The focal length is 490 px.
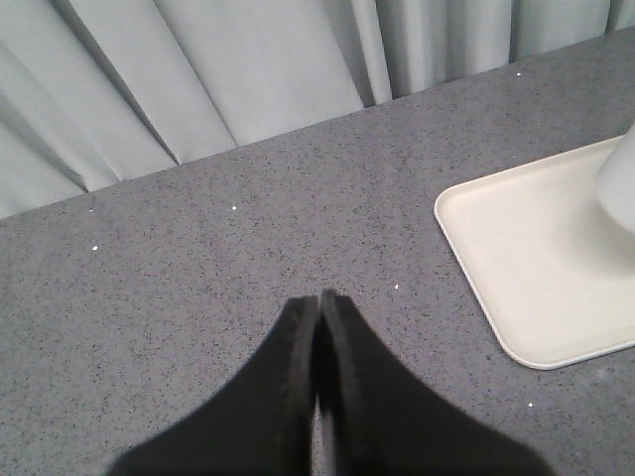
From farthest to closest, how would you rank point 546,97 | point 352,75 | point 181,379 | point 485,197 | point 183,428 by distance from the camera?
point 352,75 → point 546,97 → point 485,197 → point 181,379 → point 183,428

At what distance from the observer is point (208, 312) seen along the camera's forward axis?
1.710 feet

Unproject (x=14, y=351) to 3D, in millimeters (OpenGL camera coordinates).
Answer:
(-340, -152, -549)

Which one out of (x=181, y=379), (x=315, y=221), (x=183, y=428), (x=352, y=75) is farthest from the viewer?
(x=352, y=75)

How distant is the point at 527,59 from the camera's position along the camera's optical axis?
2.229ft

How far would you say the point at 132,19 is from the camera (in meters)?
0.54

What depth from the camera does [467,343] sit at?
0.43 m

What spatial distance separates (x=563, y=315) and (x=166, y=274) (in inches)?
16.44

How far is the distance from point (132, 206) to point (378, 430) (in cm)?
66.0

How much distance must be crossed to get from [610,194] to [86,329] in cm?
52.9

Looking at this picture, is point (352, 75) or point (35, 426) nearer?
point (35, 426)

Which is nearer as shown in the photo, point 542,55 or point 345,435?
point 345,435

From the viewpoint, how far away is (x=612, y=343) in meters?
0.40

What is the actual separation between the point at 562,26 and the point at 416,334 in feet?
1.61

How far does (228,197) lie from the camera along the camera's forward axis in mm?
634

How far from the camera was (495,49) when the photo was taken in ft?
2.19

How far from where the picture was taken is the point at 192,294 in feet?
1.78

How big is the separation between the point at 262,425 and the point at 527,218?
1.622 ft

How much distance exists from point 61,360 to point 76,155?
28.2cm

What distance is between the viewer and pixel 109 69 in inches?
23.71

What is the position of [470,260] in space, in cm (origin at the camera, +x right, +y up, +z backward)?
(15.3, -4.4, -48.8)

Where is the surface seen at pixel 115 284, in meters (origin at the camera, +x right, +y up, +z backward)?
(-0.240, -0.081, -0.579)

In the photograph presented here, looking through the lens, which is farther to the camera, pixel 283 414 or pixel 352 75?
pixel 352 75
